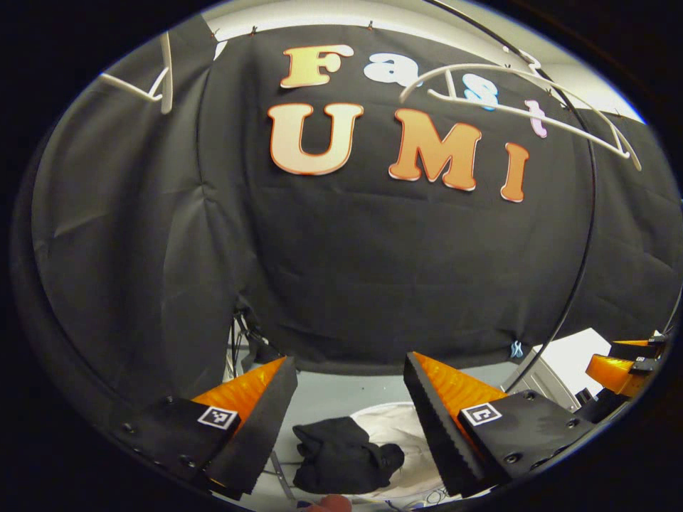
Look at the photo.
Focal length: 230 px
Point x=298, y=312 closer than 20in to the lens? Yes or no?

no

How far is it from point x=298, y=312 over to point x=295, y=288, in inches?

about 5.5in

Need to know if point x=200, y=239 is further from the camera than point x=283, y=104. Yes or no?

yes

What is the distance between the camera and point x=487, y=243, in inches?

about 31.8in

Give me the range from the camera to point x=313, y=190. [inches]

about 29.6in

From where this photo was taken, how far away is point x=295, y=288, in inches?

about 35.6in

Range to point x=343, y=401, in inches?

about 32.8in

